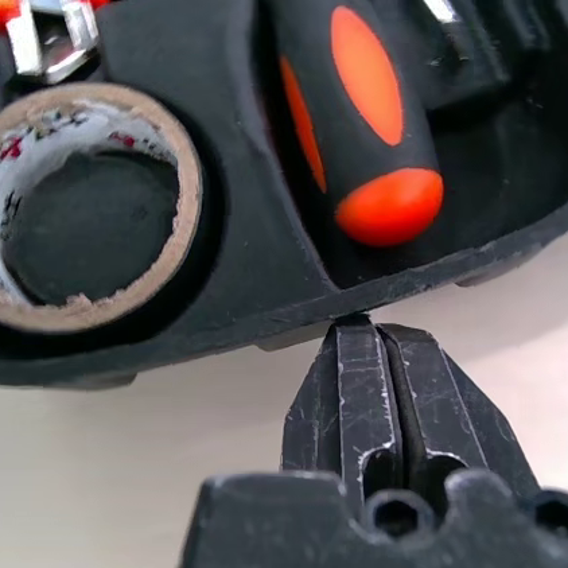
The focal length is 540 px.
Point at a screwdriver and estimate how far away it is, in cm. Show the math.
Pixel: (361, 121)
Opposite edges: (296, 133), (418, 98)
Size in pixels = sqrt((418 - 296)**2 + (133 - 98)**2) = 127 px
True size ~ 2.7 cm
Depth = focal length * true size / size in pixels = 540 * 2.7 / 127 = 11.5 cm
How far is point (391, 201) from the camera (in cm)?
10.7
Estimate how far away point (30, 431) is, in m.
0.126
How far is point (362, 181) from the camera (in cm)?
10.8
